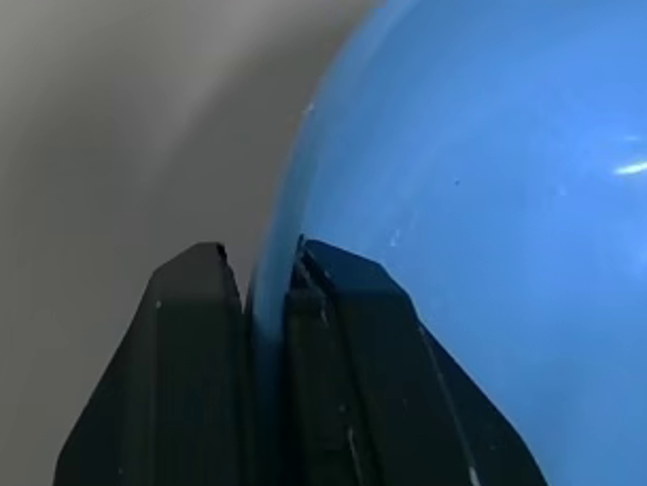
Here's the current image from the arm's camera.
Does the blue bowl at column 563, row 202 fall at a range of less than 6.8 cm from the camera? No.
Please tell me the depth of pixel column 482, row 465 as seen from the camera. I'd estimate 6.8 cm.
What's the depth of pixel column 471, row 419 in this frame? It's about 7.1 cm away.
Need the farther of pixel column 136, row 211 and pixel column 242, row 355 from the camera. Pixel column 136, row 211.
Depth of pixel column 457, row 266 from the viewer? Estimated at 13.0 cm.
Work out how far pixel column 268, row 245 is from the camera's viewpoint. About 8.3 cm from the camera.
